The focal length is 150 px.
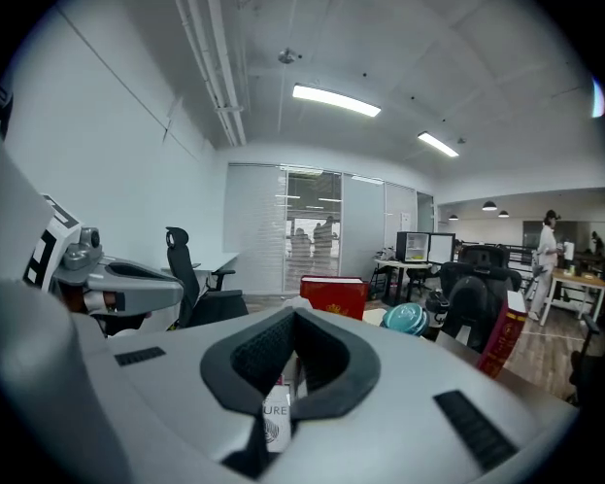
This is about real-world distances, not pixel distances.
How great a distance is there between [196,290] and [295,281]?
181.3 centimetres

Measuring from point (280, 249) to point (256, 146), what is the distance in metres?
1.955

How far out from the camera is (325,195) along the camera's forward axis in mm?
2691

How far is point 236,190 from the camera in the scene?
2346 millimetres

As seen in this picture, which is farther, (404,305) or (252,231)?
(252,231)

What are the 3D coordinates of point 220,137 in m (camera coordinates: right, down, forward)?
(-1.519, -1.952, 2.166)

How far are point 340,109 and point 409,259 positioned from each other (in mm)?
2913

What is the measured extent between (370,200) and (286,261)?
213.1cm

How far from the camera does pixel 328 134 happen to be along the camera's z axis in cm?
257.4

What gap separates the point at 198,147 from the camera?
5.278 feet

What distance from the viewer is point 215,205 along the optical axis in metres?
2.256

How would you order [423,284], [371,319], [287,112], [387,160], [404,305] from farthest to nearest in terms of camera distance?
[387,160] > [423,284] > [287,112] > [371,319] > [404,305]

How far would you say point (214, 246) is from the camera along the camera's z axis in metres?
2.285

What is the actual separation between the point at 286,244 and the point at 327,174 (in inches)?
61.14

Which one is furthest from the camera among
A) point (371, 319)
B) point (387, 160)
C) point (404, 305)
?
point (387, 160)

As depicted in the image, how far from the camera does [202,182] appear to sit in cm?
188.1

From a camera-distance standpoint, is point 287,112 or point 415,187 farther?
point 415,187

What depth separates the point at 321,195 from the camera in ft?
8.774

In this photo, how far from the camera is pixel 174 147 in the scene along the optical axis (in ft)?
3.619

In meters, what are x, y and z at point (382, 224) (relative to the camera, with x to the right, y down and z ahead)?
(1.740, -0.385, 2.982)

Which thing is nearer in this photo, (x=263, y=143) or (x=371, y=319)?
(x=371, y=319)

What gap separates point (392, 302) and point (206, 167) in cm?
382.2

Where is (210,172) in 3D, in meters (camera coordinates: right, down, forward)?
(-1.563, -1.176, 2.095)
